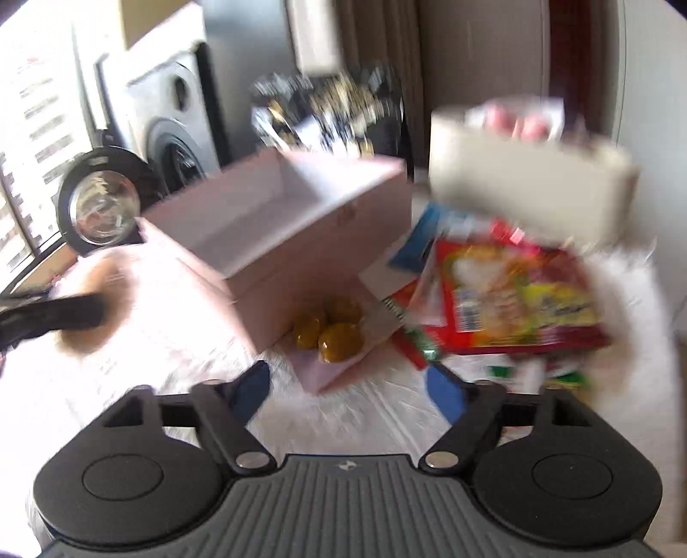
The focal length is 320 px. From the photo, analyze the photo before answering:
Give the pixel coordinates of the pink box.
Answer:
(274, 240)

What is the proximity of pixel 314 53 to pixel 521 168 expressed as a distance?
1.200ft

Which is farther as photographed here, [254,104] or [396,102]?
[254,104]

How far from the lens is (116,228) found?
41.96 inches

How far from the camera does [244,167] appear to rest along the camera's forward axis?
14.12 inches

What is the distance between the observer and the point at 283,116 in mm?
399

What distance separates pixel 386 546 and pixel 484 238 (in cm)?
23.8

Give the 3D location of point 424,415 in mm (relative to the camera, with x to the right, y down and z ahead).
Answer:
(45, 72, 172)

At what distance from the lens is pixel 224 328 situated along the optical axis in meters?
0.240

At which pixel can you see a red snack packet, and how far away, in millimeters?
(515,301), 182 millimeters

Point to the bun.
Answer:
[120,294]

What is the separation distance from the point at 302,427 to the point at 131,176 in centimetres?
127.5

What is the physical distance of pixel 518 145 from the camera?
0.247m

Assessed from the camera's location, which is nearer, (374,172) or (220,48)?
(374,172)

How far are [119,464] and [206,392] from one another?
4.0cm

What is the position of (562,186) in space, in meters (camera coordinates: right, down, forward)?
(0.205, -0.099, 0.243)

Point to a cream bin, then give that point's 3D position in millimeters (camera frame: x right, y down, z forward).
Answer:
(528, 189), at (178, -100, 267)

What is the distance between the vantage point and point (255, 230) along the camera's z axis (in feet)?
1.155

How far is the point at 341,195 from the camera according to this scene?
36.2 cm

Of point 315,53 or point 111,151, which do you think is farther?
point 111,151

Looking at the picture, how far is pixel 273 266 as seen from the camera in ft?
0.649
